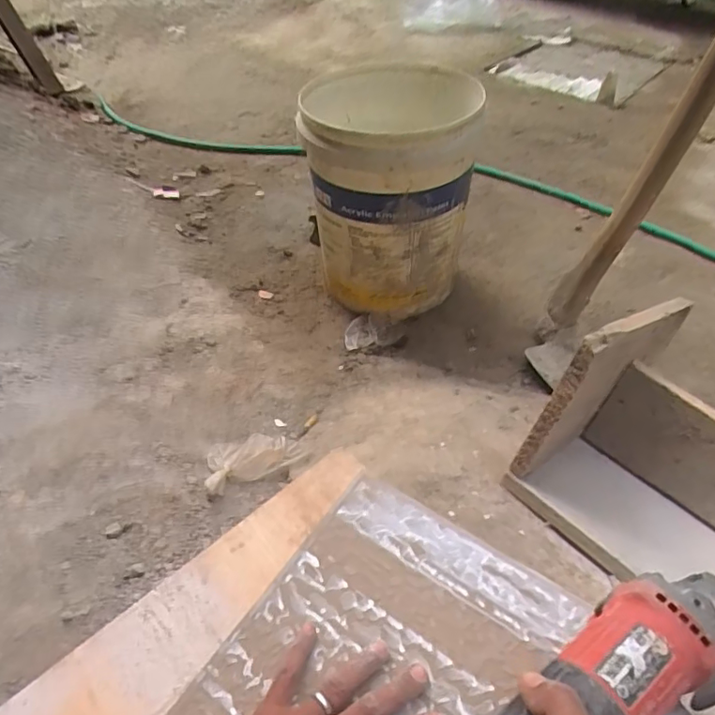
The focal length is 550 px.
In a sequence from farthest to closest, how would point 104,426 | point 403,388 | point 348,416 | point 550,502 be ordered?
point 403,388 > point 348,416 > point 104,426 > point 550,502

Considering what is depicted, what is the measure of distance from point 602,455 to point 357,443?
12.12 inches

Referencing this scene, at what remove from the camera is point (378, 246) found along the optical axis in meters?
0.952

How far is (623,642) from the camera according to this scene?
34.0 cm

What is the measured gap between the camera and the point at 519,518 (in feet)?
1.902

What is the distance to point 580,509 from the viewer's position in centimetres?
58.2

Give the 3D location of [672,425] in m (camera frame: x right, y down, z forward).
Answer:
(0.360, 0.078, 0.625)

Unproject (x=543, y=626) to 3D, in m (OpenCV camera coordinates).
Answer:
(0.143, 0.207, 0.420)

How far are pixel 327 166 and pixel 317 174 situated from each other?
0.037m

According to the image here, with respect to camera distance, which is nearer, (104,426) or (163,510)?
(163,510)

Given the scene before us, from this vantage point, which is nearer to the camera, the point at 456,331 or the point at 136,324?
the point at 136,324

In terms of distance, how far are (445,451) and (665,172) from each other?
48.9 centimetres

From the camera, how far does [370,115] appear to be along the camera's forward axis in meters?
1.050

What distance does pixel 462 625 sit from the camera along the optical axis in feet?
1.379

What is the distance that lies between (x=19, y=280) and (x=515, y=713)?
1.057 m

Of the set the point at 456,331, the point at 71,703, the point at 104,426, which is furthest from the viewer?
the point at 456,331

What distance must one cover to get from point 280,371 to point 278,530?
40.2cm

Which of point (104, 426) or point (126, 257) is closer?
point (104, 426)

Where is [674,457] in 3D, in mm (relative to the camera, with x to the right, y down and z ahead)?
(366, 115, 631)

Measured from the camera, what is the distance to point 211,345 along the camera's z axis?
884mm

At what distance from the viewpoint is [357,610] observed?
43.2 centimetres

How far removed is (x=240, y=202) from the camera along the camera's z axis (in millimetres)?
1400

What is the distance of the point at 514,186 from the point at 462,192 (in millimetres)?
608
